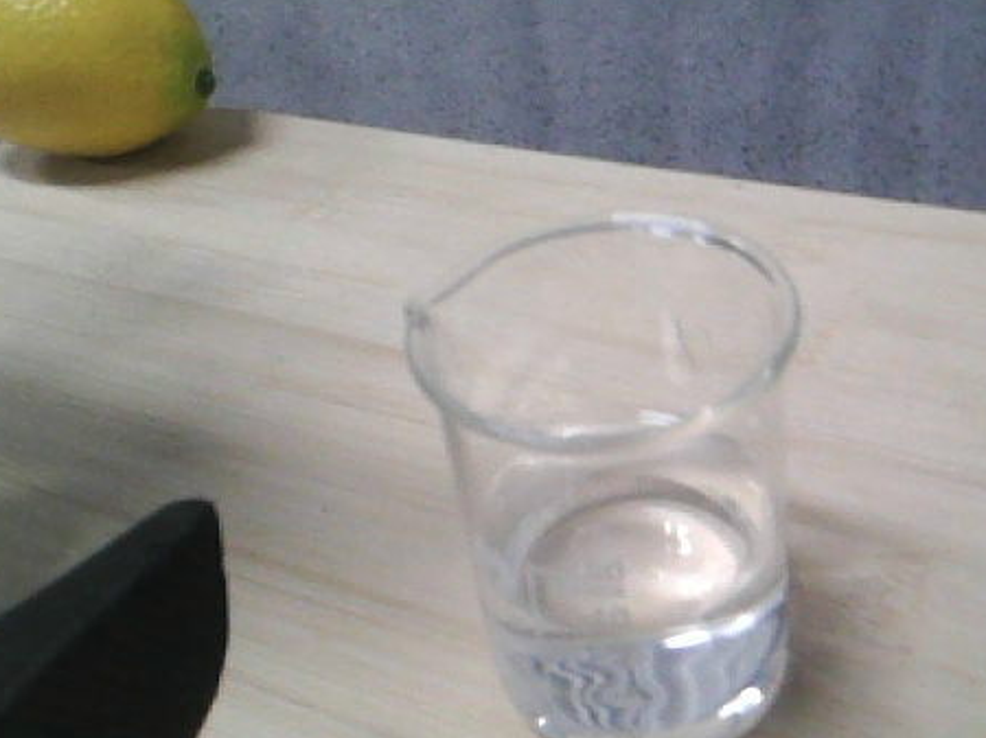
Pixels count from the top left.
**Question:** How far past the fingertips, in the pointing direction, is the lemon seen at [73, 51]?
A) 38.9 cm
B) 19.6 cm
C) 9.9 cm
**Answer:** B) 19.6 cm

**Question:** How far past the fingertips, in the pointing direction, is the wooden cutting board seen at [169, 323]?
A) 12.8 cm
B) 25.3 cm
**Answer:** A) 12.8 cm

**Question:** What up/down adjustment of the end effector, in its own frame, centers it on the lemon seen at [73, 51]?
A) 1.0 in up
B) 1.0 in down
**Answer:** A) 1.0 in up

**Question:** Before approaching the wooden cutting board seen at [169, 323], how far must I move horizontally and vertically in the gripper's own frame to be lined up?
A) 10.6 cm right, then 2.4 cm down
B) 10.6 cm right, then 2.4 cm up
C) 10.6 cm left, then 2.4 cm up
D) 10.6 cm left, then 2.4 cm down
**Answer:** D) 10.6 cm left, then 2.4 cm down

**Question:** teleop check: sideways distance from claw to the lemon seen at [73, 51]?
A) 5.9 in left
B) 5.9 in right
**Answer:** A) 5.9 in left

